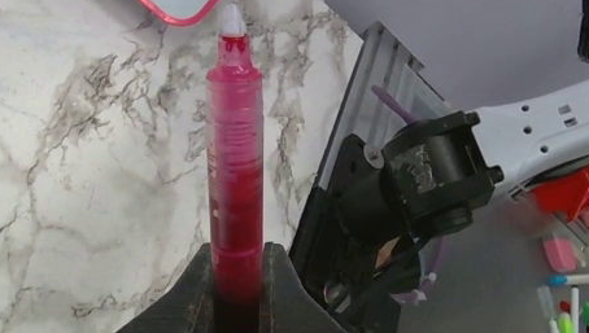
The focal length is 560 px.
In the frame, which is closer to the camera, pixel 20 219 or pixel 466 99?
pixel 20 219

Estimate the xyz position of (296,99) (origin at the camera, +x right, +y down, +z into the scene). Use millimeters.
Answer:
(1, -67, 568)

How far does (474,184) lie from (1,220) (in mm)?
320

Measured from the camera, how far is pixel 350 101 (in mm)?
628

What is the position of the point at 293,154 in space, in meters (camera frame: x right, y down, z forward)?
(-0.001, -0.011, 0.530)

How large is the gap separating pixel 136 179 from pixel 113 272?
7.4 centimetres

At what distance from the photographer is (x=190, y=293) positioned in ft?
0.342

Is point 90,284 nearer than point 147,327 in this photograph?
No

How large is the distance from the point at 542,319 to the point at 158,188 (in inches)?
20.77

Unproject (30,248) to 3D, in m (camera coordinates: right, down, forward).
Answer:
(-0.160, 0.049, 0.331)

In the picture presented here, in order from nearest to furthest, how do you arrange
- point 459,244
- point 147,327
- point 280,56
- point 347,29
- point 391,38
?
point 147,327, point 280,56, point 459,244, point 347,29, point 391,38

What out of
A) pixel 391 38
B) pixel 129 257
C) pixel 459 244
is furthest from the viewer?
pixel 391 38

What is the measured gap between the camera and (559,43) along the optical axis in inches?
27.08

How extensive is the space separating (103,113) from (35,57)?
2.34 inches

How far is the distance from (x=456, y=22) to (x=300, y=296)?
0.663 m

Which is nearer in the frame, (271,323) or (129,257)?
(271,323)

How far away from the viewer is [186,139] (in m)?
0.449

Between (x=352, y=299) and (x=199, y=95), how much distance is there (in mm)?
219

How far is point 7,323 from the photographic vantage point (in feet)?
0.998

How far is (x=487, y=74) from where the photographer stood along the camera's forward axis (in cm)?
74.1

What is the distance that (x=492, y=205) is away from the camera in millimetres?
739

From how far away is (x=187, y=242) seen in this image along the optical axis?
1.340 ft

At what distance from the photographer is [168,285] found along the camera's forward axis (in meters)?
0.382
